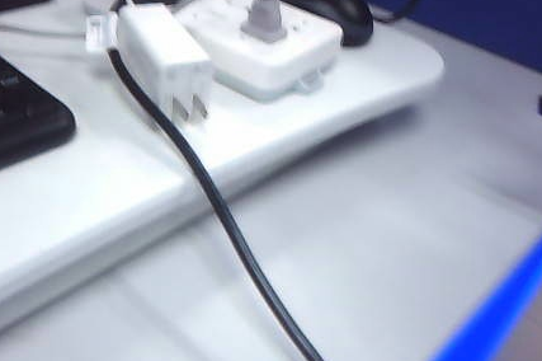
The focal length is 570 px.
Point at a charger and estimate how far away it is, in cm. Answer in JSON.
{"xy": [165, 61], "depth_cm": 31.0}
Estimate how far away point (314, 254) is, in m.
0.35
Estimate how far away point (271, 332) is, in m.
0.30
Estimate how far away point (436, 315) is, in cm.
32.2
